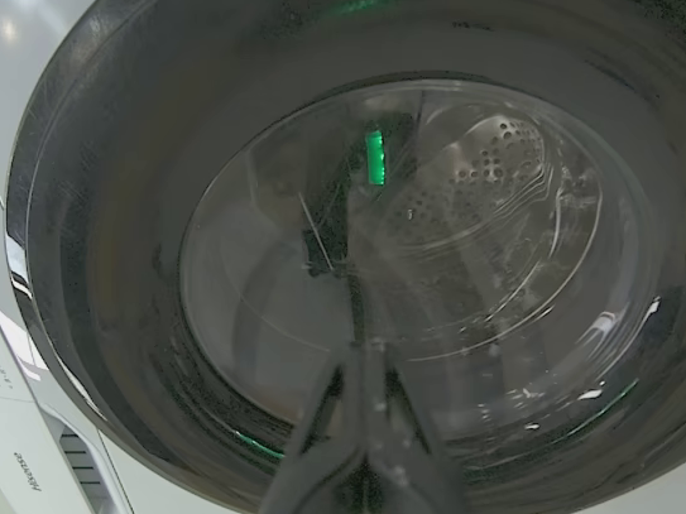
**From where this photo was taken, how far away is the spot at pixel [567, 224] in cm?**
41.7

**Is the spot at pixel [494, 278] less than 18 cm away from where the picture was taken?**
No

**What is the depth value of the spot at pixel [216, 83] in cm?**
30.5

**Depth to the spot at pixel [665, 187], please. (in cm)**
34.4

